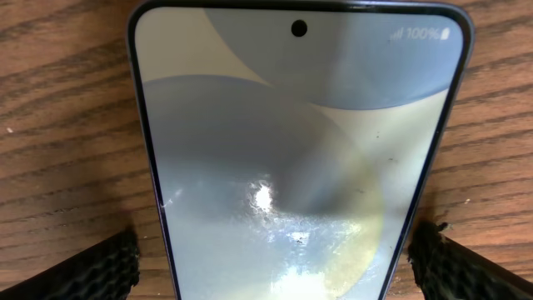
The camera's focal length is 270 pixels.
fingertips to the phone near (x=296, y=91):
5.8cm
